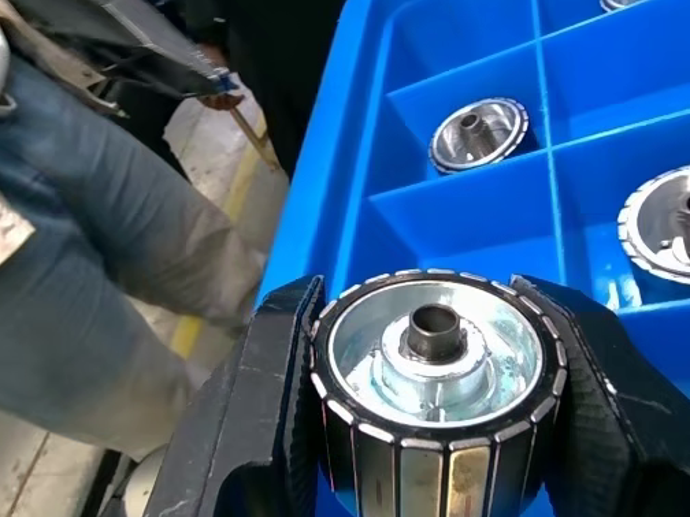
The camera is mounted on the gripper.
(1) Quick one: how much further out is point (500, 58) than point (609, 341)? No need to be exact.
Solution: The gap is 10 centimeters.
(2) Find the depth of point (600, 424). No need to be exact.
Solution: 6 centimeters or so.
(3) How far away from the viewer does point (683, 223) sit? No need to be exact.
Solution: The camera is 12 centimeters from point (683, 223).
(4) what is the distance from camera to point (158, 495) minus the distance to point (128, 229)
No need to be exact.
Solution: Depth difference is -59 centimeters.
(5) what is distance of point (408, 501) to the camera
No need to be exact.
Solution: Its depth is about 7 centimeters.
